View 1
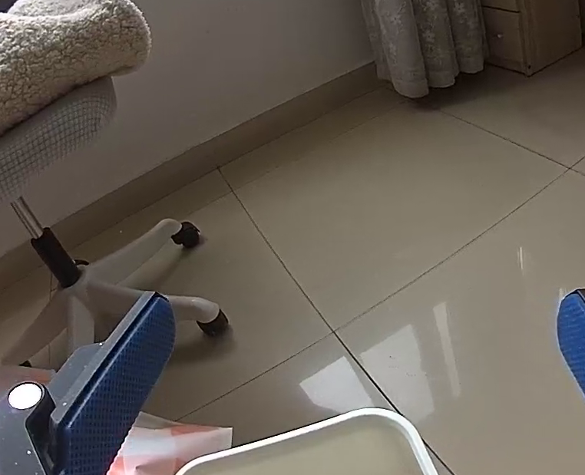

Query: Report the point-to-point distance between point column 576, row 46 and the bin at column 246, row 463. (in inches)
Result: 60.5
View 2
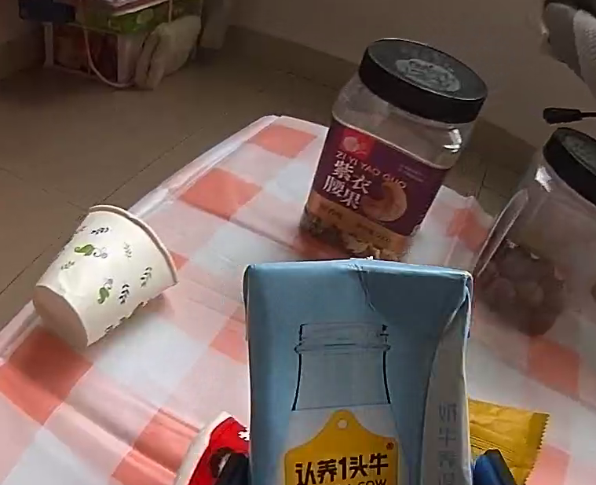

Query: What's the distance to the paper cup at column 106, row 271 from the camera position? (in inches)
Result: 11.8
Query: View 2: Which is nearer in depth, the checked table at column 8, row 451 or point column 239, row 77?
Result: checked table at column 8, row 451
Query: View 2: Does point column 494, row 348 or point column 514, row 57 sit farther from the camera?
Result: point column 514, row 57
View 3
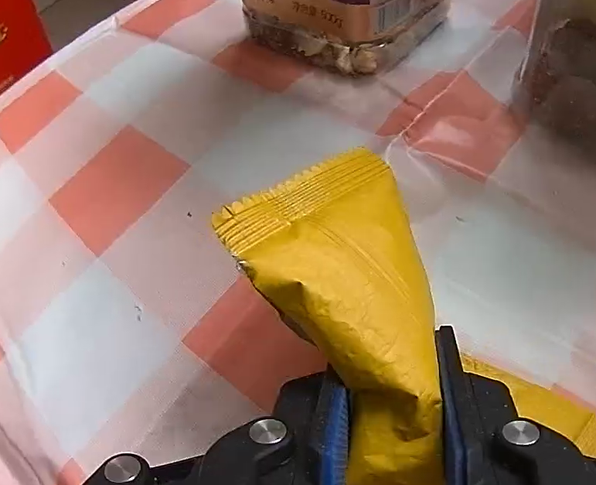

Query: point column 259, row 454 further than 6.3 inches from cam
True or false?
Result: false
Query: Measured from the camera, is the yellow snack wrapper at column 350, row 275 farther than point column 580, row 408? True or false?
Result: false
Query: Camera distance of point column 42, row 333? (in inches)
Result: 7.0
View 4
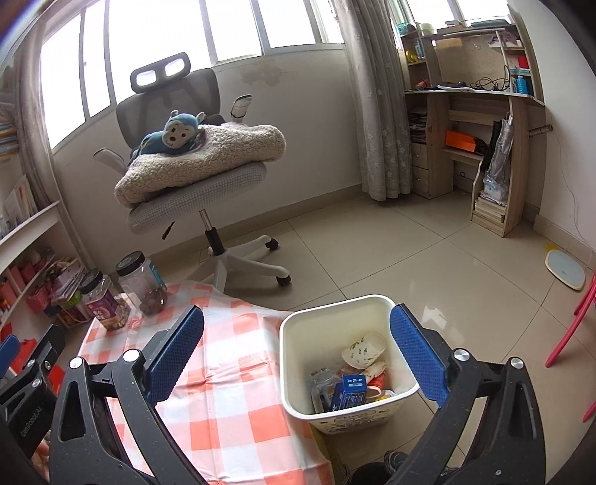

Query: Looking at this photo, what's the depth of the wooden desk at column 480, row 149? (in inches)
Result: 39.0
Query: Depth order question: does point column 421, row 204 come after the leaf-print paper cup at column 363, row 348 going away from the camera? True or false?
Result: true
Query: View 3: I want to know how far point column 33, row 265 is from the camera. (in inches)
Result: 7.9
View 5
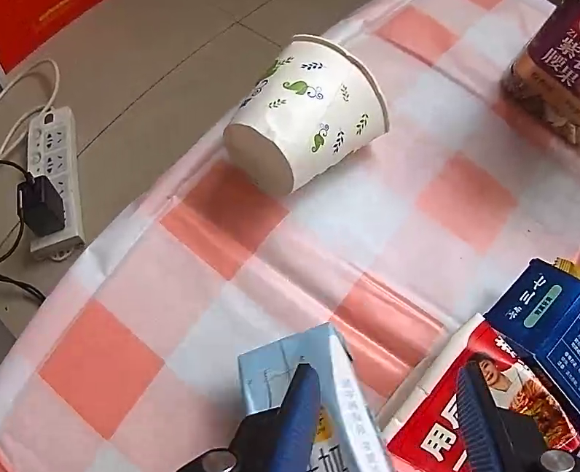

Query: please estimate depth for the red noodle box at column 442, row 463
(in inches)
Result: 7.4
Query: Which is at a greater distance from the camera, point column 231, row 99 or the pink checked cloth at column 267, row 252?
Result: point column 231, row 99
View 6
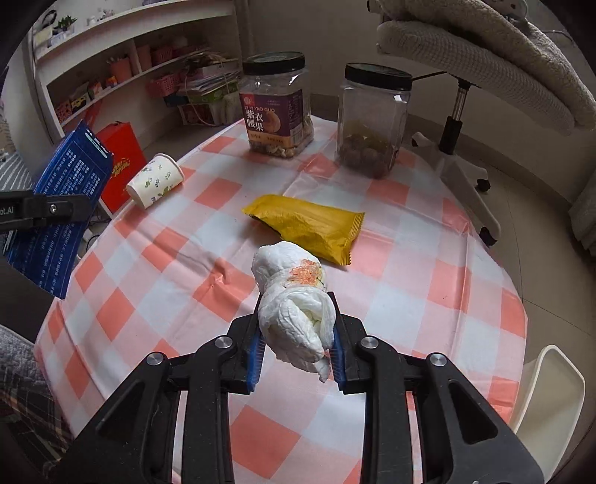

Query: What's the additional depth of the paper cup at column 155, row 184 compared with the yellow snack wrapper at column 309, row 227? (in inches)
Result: 2.0
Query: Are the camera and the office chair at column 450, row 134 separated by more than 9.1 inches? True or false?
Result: true
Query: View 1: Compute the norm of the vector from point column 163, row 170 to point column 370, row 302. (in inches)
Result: 32.4
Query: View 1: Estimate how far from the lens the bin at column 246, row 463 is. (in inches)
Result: 15.5
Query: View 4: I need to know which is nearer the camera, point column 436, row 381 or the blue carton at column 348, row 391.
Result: point column 436, row 381
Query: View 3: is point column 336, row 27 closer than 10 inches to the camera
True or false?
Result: true
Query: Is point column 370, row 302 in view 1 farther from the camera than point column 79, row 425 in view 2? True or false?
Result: true
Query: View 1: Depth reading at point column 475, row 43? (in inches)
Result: 47.8
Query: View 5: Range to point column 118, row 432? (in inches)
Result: 8.7
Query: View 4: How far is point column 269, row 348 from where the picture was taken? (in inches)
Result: 15.8
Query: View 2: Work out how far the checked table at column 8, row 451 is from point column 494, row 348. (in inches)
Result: 14.8
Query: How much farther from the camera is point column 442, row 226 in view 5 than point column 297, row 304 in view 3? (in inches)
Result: 7.3
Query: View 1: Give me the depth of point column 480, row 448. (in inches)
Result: 22.4
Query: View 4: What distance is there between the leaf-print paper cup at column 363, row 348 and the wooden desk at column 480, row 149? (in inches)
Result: 54.2
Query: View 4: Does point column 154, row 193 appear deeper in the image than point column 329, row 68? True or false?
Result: false
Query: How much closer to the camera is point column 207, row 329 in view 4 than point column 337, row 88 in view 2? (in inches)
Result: 34.5
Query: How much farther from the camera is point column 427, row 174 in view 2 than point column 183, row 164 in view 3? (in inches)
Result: 4.9
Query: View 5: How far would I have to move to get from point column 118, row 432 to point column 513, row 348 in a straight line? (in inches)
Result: 8.8
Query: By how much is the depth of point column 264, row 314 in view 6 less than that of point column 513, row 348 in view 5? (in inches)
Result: 4.9
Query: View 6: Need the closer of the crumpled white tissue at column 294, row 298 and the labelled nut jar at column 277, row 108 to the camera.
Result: crumpled white tissue
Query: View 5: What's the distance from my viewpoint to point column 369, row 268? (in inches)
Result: 10.5
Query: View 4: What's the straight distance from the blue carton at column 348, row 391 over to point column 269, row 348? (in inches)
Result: 7.9
